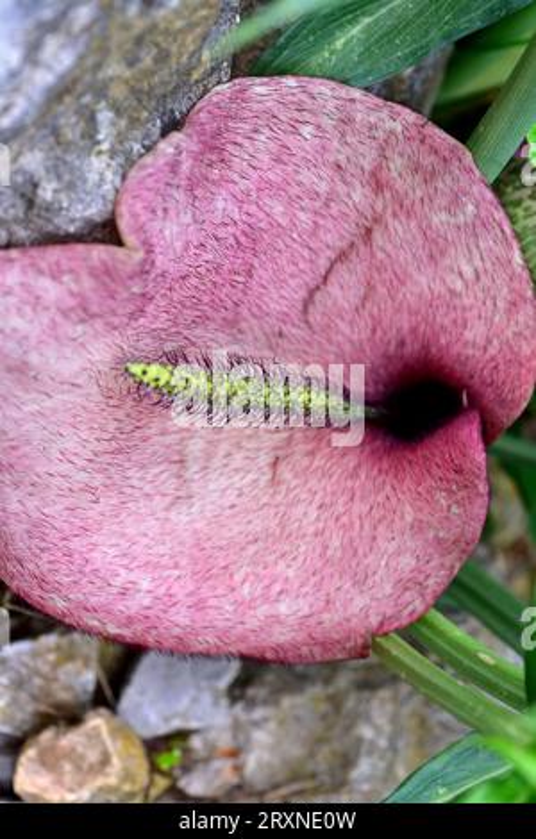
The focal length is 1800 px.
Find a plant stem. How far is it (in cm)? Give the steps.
Pixel: (470, 659)
Endpoints: (417, 622), (526, 702)
Span in the image = √((526 − 417)² + (702 − 622)²) = 135 px
Physical span ≈ 5.2 cm
Distance = focal length × physical span ÷ span in the image = 1800 × 5.2 ÷ 135 = 69.3 cm
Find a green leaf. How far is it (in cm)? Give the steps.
Pixel: (451, 773)
Endpoints: (385, 802), (495, 754)
Span in the image = √((495 − 385)² + (802 − 754)²) = 120 px
Physical span ≈ 4.3 cm
Distance = focal length × physical span ÷ span in the image = 1800 × 4.3 ÷ 120 = 64.5 cm
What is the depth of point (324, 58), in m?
0.632
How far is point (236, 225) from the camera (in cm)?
60.3
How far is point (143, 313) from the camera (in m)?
0.604
